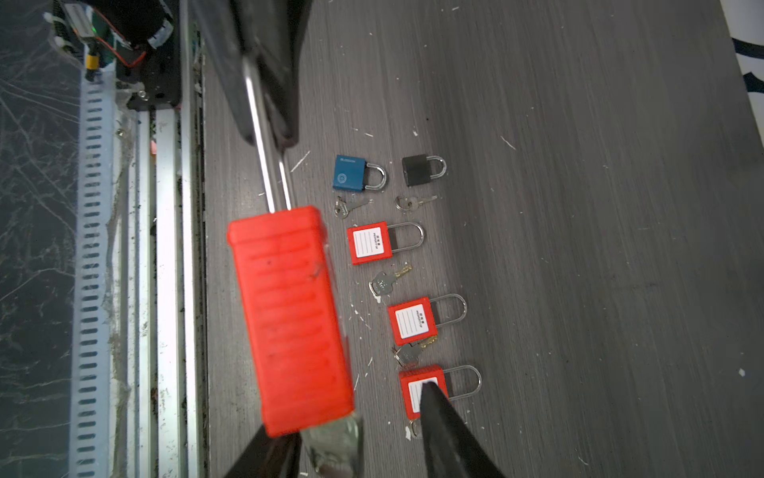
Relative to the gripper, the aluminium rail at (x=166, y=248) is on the left.
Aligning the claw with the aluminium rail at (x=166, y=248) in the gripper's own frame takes 23 centimeters left and 6 centimeters down.
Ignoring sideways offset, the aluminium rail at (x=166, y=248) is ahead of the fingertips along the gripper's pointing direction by 21 centimeters.
